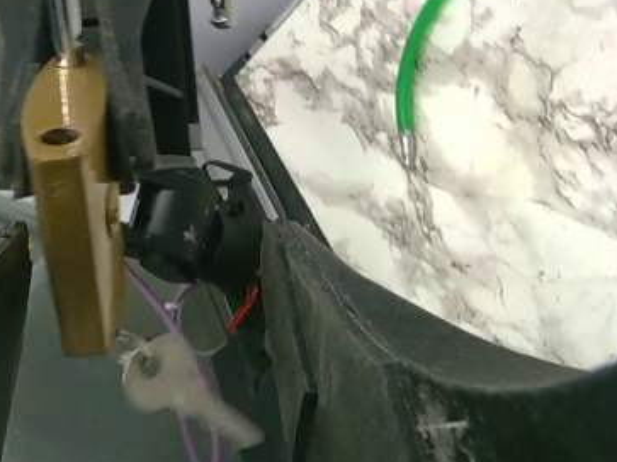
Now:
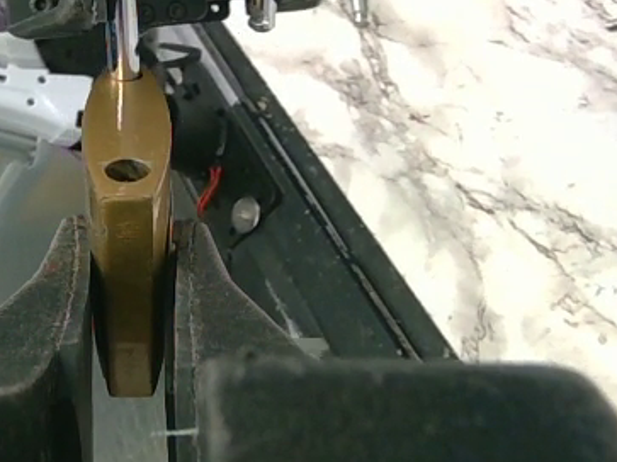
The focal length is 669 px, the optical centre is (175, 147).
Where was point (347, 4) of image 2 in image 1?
[397, 146]
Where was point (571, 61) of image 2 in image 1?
[616, 232]
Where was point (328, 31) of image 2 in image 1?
[376, 169]
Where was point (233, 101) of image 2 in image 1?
[276, 223]
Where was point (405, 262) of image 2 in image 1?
hidden
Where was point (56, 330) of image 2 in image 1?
on the gripper
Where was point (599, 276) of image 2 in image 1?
out of view
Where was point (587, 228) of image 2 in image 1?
out of view
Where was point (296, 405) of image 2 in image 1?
on the gripper
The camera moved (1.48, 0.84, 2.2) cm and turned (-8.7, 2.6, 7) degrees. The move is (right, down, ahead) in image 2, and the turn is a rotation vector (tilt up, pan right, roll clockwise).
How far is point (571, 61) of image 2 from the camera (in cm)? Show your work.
Same point in image 1: (616, 232)
Lens distortion: too large to triangulate
Depth ≈ 37.8 cm
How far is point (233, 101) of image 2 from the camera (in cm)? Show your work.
Same point in image 1: (276, 223)
Lens distortion: small
Without the rotation = (276, 223) rotated by (8.7, -2.6, -7) degrees = (247, 110)
Shift in x = 247 − 233 = 14 px
Pixels from centre = 247 − 175 = 72 px
Depth = (focal length × move right − pixels from centre × move ahead) / shift = (669 × 1.48 − 72 × 2.2) / 14 = (990.12 − 158.4) / 14 = 831.72 / 14 = 59.4 cm
